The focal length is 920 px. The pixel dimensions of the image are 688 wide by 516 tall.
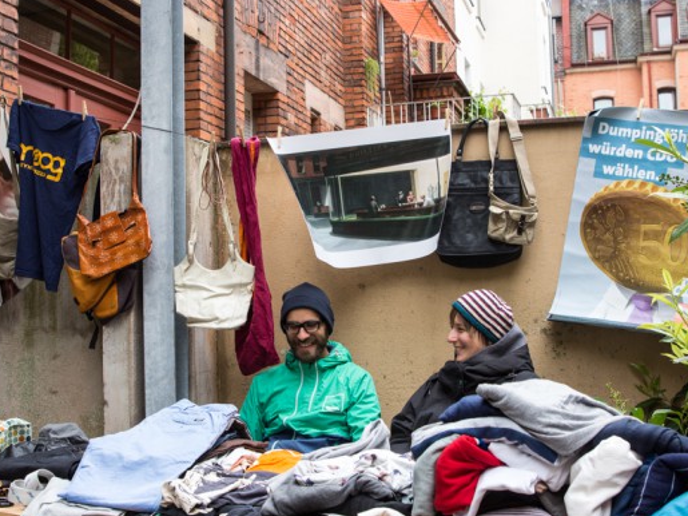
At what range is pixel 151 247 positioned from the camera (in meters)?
4.48

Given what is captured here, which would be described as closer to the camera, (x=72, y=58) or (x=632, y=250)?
(x=632, y=250)

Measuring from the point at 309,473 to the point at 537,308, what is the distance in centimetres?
194

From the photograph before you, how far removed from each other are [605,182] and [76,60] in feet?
13.9

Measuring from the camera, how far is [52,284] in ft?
15.3

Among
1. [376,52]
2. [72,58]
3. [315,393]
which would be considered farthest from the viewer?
[376,52]

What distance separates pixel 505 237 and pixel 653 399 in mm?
1024

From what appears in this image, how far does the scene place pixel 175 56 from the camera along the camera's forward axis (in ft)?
14.8

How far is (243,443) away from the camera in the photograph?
384 cm

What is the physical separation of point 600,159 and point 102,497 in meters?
2.81

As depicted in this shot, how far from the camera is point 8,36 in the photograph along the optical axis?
226 inches

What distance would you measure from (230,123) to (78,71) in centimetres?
194

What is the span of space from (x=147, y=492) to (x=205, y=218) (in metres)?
1.93

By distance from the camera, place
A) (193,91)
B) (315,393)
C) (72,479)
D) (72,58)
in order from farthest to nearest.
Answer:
(193,91)
(72,58)
(315,393)
(72,479)

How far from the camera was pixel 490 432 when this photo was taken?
110 inches

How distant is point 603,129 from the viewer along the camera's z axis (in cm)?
456

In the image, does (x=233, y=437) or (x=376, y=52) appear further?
(x=376, y=52)

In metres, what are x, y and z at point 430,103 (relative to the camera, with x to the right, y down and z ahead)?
(1.23, -2.18, 13.04)

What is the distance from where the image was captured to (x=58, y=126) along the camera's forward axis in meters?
4.60

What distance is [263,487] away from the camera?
332cm

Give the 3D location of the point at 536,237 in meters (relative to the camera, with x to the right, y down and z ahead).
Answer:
(0.97, -0.10, 4.65)

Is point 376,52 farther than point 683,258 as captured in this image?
Yes

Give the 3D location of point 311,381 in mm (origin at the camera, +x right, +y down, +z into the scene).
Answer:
(-154, 595, 4421)
